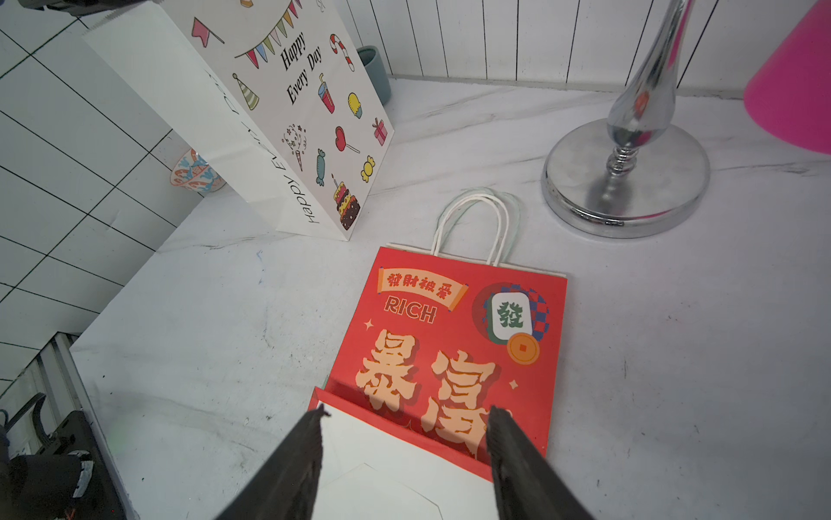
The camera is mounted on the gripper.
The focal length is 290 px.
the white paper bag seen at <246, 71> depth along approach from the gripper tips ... 23.7 cm
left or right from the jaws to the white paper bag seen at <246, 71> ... Left
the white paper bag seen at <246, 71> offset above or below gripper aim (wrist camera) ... Up by 11.2 cm
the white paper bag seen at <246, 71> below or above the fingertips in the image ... Above
